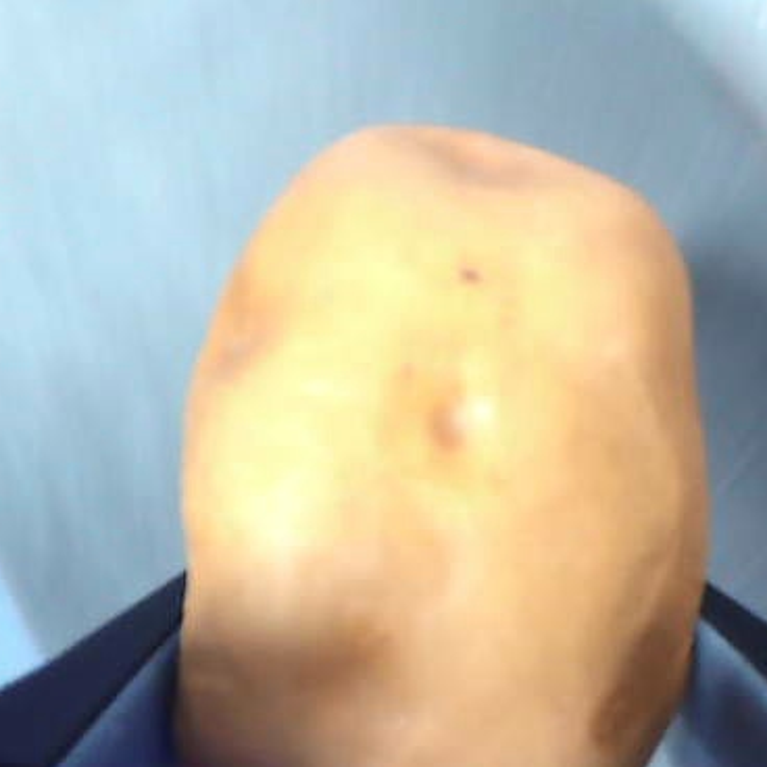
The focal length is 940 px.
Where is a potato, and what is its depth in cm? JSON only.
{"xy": [444, 480], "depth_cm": 8.7}
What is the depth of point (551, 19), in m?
0.25
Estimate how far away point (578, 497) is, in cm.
8.8
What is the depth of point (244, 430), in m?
0.09
